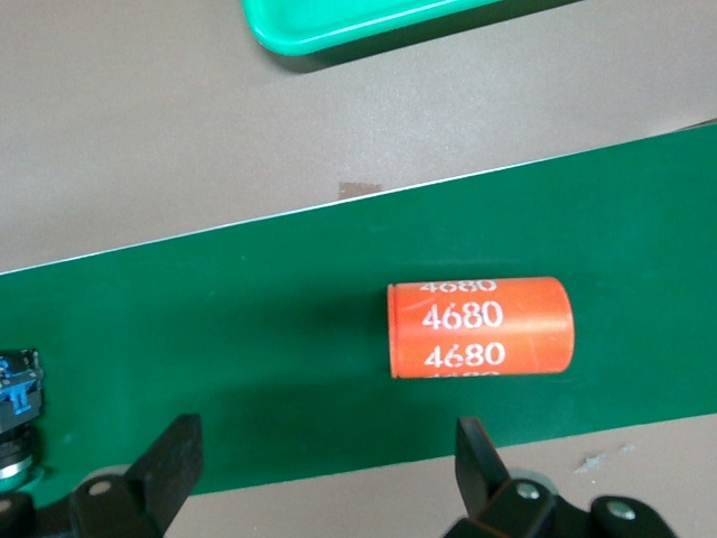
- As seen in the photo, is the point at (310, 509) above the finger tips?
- no
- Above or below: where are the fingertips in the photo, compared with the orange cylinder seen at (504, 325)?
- below
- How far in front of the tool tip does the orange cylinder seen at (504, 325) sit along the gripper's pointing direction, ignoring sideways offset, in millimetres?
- 19 mm
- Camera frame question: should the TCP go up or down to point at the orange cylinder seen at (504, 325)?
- up
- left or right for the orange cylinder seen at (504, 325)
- right
